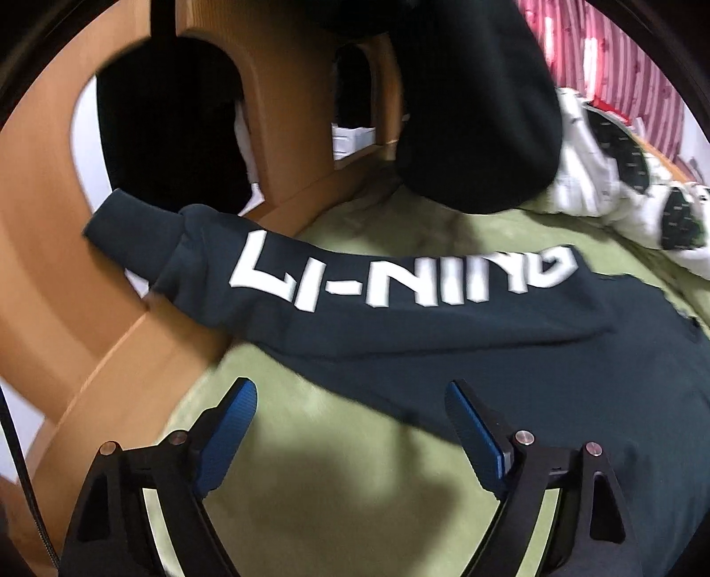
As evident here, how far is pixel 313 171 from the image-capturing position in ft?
0.80

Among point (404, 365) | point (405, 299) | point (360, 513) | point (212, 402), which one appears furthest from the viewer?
point (405, 299)

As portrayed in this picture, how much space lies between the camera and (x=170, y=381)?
0.15 metres

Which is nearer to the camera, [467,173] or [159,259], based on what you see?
[159,259]

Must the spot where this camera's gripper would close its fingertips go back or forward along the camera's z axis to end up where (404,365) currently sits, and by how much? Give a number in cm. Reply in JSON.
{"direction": "forward", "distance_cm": 4.0}

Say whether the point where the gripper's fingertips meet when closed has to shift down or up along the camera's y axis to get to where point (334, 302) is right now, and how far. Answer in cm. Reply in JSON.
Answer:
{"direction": "up", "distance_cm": 4.0}

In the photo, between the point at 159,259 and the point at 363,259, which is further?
the point at 363,259

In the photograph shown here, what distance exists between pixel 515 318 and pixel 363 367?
12.2cm

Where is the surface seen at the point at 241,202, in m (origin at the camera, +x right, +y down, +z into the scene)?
(-0.101, -0.098, 0.225)

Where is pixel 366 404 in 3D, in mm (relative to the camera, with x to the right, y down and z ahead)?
(9, 56, 153)

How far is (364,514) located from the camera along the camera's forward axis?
109mm

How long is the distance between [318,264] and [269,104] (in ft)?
0.48

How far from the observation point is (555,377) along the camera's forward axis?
149mm

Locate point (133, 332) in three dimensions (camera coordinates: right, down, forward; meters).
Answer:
(-0.124, 0.013, 0.119)

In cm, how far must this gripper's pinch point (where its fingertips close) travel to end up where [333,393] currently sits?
3.4

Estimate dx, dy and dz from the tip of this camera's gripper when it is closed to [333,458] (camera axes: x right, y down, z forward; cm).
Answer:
(-0.9, 4.5, 0.0)

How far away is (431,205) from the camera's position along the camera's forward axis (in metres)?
0.32

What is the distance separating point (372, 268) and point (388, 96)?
0.32 metres

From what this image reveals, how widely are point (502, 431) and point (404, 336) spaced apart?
116 millimetres

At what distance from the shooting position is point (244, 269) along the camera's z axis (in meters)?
0.15

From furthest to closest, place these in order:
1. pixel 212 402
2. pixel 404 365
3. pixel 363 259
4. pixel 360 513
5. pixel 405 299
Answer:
1. pixel 363 259
2. pixel 405 299
3. pixel 404 365
4. pixel 212 402
5. pixel 360 513

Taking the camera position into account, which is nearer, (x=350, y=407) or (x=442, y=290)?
(x=350, y=407)

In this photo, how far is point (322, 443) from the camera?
13.6cm

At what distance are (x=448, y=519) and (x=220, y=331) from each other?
186 millimetres

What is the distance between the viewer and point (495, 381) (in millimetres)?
156

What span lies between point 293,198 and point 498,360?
218 millimetres

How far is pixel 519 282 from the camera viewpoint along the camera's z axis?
20.4cm
